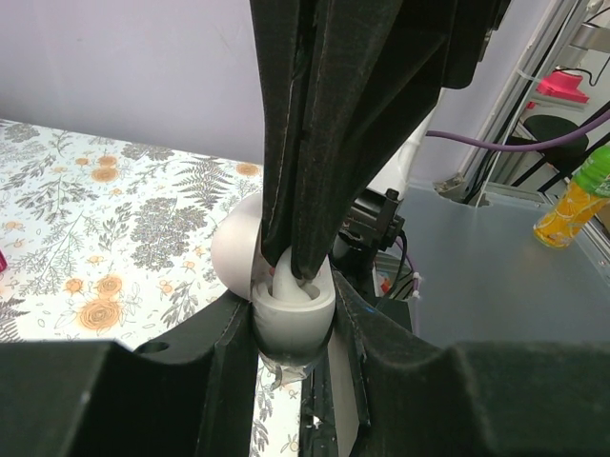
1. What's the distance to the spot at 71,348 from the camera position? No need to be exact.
3 cm.
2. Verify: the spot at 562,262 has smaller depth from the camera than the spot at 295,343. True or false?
False.
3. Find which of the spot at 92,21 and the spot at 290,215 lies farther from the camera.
The spot at 92,21.
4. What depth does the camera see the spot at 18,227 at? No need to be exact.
49 cm.
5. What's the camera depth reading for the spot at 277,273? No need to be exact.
11 cm.
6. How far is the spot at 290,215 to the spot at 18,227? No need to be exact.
54 cm.
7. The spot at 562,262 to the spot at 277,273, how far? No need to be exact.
72 cm.
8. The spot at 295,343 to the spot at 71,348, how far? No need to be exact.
7 cm.
